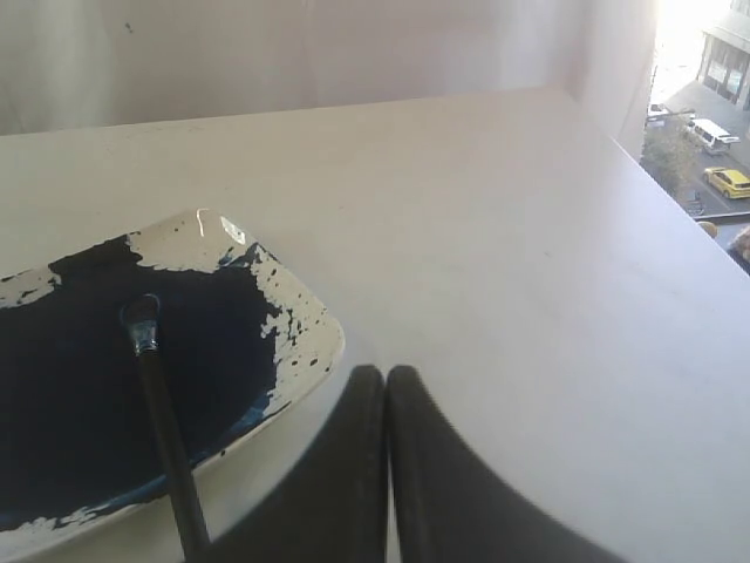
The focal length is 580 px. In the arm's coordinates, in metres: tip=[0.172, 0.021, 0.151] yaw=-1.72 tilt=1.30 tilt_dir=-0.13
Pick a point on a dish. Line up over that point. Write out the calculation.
Dish: at (314, 334)
Going straight down, the gripper lands: below the picture
Offset right in the picture ≈ -0.043 m
Offset up in the picture ≈ 0.178 m
Picture right, in the arm's axes = (cos(yaw), sin(yaw)) = (cos(-1.72), sin(-1.72)) = (-0.149, -0.989)
Picture up, in the arm's axes = (-sin(yaw), cos(yaw)) = (0.989, -0.149)
Move = offset right · picture right + offset up · picture up = -0.043 · (-0.149, -0.989) + 0.178 · (0.989, -0.149) = (0.182, 0.016) m
New position = tip + move = (0.172, 0.021) + (0.182, 0.016) = (0.354, 0.037) m
Distance to move = √(0.182² + 0.016²) = 0.183 m
Lined up to begin with (within 0.02 m)? 0.183 ≥ 0.02, so no
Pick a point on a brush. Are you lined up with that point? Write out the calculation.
Brush: at (158, 405)
Going straight down, the gripper lands: below the picture
Offset right in the picture ≈ -0.130 m
Offset up in the picture ≈ 0.140 m
Picture right, in the arm's axes = (cos(yaw), sin(yaw)) = (cos(-1.72), sin(-1.72)) = (-0.149, -0.989)
Picture up, in the arm's axes = (-sin(yaw), cos(yaw)) = (0.989, -0.149)
Move = offset right · picture right + offset up · picture up = -0.130 · (-0.149, -0.989) + 0.140 · (0.989, -0.149) = (0.158, 0.108) m
New position = tip + move = (0.172, 0.021) + (0.158, 0.108) = (0.330, 0.129) m
Distance to move = √(0.158² + 0.108²) = 0.191 m
Lined up (within 0.02 m)? 0.191 ≥ 0.02, so no
